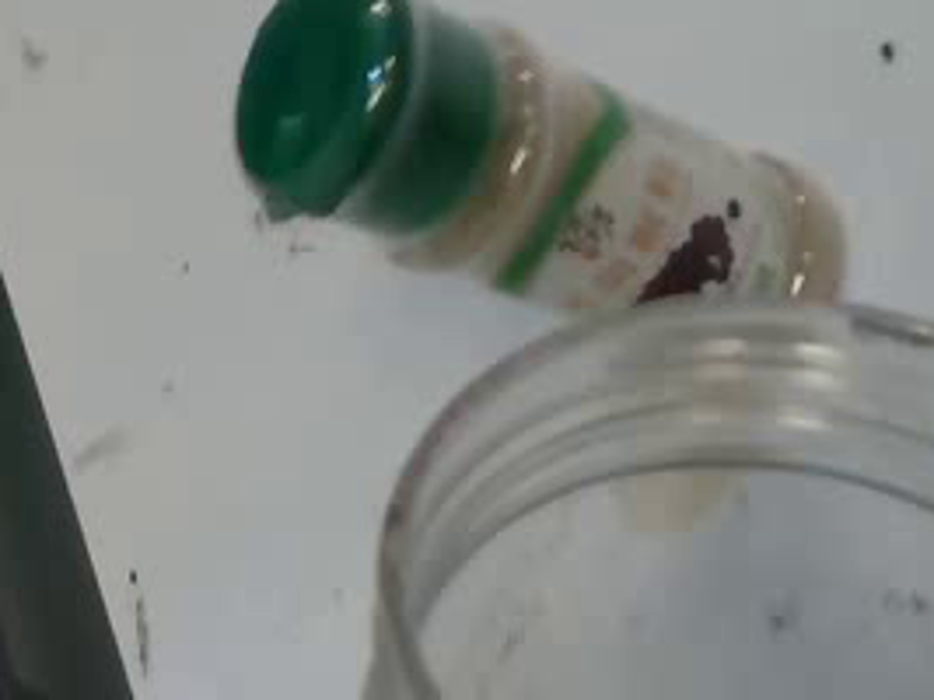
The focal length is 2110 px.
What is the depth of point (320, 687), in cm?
44.8
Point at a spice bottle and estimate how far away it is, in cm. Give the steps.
Location: (529, 145)
Endpoints: (487, 286), (591, 75)
Size in pixels = sqrt((591 - 487)^2 + (286 - 75)^2) = 235 px
Physical size: about 3.5 cm
Depth = focal length * physical size / size in pixels = 2110 * 3.5 / 235 = 31.4 cm
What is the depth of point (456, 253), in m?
0.32
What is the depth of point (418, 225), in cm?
31.3
